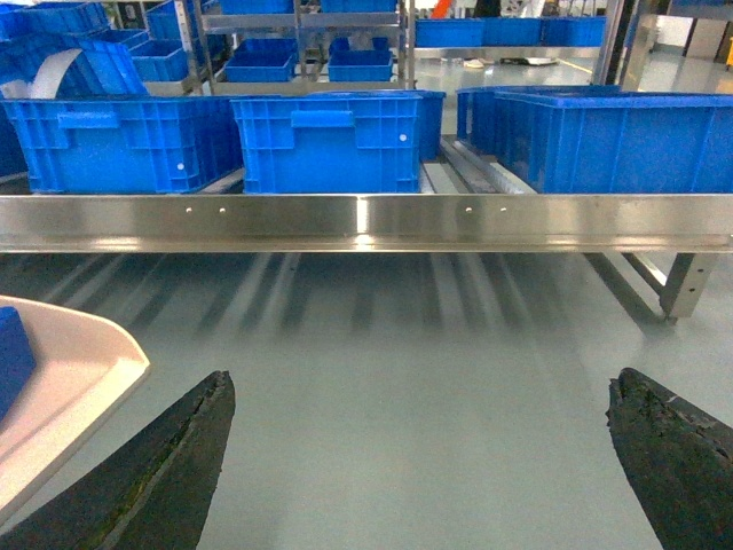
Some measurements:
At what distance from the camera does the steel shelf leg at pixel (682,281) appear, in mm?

995 millimeters

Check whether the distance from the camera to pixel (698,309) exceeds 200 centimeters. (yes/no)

no

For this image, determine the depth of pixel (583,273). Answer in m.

1.212 meters

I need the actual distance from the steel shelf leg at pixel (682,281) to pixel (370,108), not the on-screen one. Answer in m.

0.773 meters

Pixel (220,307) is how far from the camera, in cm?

114.1 centimeters

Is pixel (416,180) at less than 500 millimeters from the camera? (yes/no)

no

